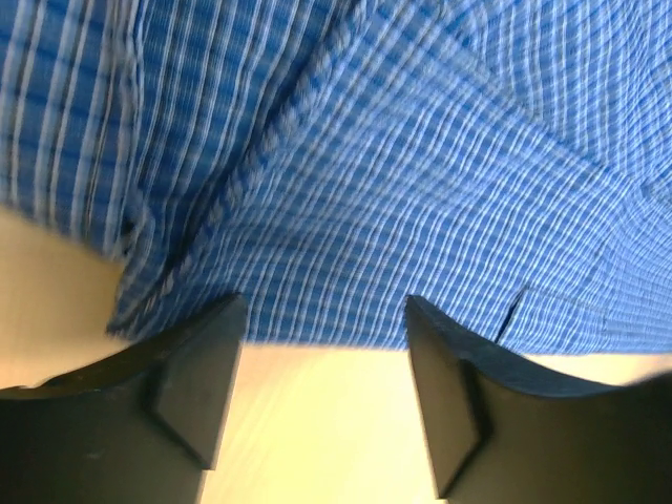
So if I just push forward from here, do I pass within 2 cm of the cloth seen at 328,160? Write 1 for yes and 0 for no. 0
